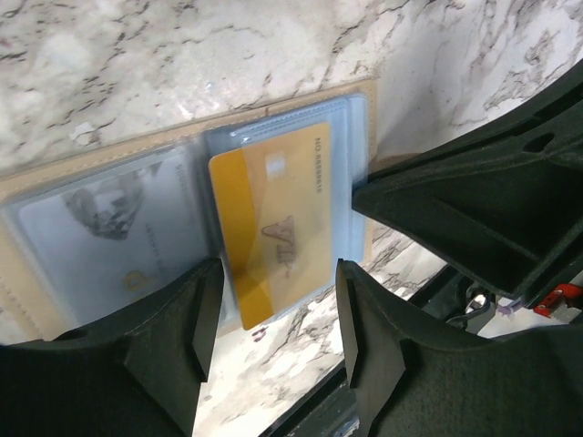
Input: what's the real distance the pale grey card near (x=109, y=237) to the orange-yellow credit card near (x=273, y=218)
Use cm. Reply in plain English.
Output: The straight-line distance between the pale grey card near (x=109, y=237) and the orange-yellow credit card near (x=273, y=218) is 6.1 centimetres.
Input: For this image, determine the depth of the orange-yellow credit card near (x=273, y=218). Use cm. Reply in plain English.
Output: The orange-yellow credit card near (x=273, y=218) has a depth from the camera of 14.7 centimetres.
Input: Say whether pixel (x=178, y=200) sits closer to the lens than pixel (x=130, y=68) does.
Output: no
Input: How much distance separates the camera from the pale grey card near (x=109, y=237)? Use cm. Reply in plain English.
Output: The camera depth at the pale grey card near (x=109, y=237) is 12.6 centimetres.
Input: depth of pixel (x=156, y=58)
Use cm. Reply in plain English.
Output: In camera coordinates, pixel (x=156, y=58) has a depth of 11.0 centimetres.
